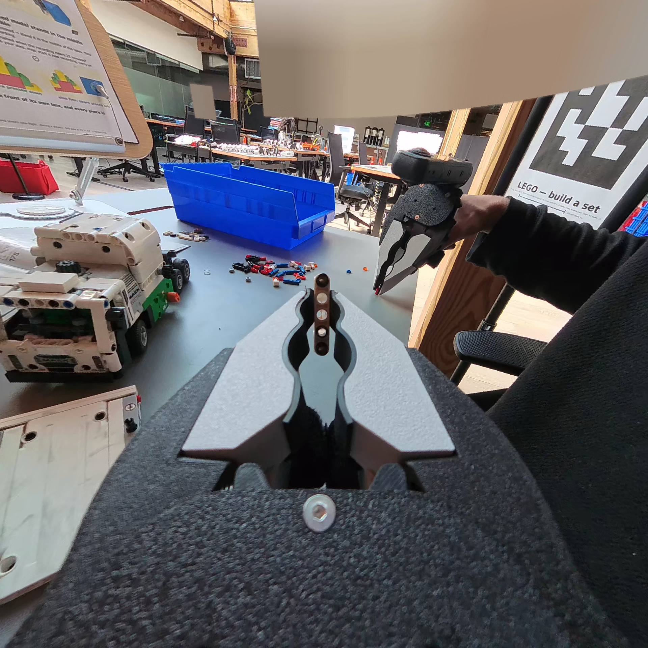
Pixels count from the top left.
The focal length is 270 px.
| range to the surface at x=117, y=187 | 146.2 in |
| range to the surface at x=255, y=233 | 20.5 in |
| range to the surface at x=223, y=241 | 20.0 in |
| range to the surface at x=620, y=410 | 6.5 in |
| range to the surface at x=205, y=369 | 3.4 in |
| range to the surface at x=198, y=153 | 106.7 in |
